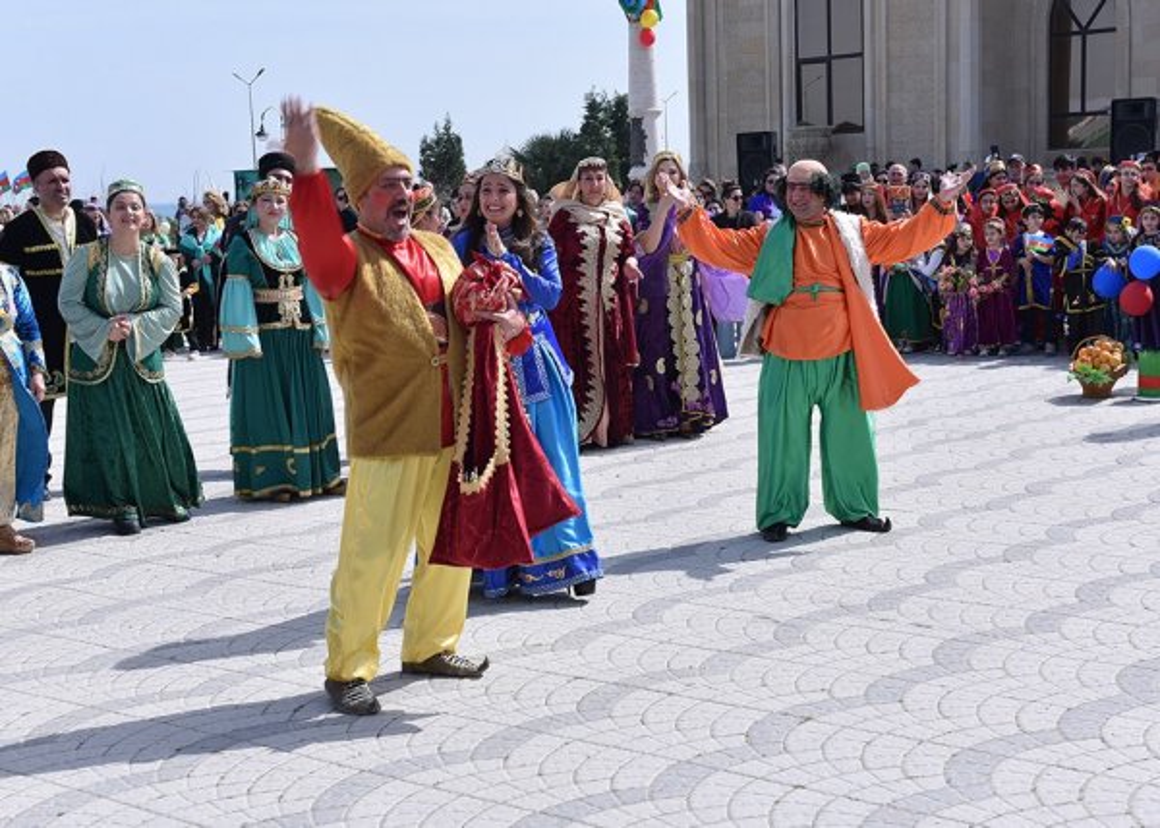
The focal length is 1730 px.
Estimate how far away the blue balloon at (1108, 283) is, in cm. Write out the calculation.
Edges: (1108, 263), (1108, 299)
True size ~ 30.0 cm
Apparent size = 299 - 263 = 36 px
Distance = focal length * true size / apparent size = 1730 * 30.0 / 36 = 1441.7 cm
